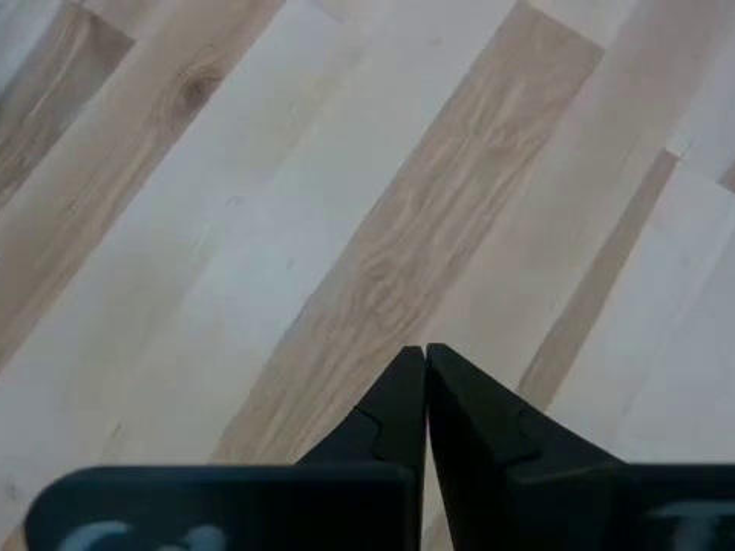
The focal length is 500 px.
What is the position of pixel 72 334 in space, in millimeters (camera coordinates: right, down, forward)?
(-122, 24, 206)

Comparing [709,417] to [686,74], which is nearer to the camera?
[709,417]

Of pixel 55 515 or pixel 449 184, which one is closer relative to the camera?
pixel 55 515

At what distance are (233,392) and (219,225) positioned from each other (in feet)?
0.230

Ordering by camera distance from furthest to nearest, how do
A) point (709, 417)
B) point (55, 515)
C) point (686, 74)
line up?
point (686, 74) > point (709, 417) > point (55, 515)

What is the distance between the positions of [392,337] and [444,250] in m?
0.043

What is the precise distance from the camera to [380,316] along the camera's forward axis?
0.672 feet

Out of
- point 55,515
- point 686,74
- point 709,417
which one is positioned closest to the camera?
point 55,515

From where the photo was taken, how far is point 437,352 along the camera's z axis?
10.0 centimetres

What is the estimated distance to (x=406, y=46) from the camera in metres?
0.223

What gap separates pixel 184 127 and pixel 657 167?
207mm

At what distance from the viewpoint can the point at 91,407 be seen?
0.202m

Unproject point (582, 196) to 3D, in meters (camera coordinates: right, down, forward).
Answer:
(0.093, -0.034, 0.211)

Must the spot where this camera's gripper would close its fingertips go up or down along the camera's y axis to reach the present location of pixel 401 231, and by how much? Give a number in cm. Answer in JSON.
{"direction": "up", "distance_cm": 3.9}

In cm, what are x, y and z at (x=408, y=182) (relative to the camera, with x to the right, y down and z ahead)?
(1.8, -4.0, 21.4)

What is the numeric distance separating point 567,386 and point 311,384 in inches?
4.09

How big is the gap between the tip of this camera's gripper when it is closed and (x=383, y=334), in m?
0.095

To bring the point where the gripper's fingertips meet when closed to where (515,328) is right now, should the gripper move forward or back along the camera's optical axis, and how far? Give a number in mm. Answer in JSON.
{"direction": "forward", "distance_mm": 94}

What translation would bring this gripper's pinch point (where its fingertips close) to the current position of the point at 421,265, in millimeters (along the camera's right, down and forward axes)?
(11, -24, 99)

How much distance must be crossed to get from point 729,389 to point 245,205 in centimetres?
21.5

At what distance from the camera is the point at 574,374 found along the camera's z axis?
200 mm

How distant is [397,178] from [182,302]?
0.104m

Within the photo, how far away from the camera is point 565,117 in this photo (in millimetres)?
217

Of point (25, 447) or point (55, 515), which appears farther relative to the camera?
point (25, 447)

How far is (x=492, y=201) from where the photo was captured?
0.694 feet

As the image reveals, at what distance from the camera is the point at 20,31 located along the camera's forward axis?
22.7 centimetres

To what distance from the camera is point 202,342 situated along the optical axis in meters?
0.205
